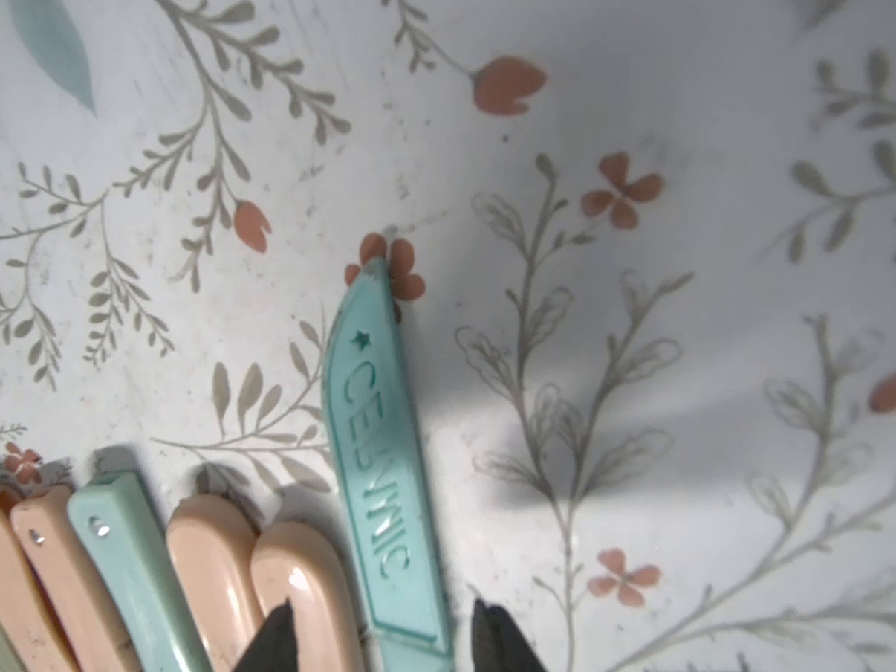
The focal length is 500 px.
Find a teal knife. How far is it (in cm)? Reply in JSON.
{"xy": [381, 470], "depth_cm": 11.2}
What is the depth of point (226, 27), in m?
0.10
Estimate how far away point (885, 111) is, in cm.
7.5
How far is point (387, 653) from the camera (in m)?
0.12
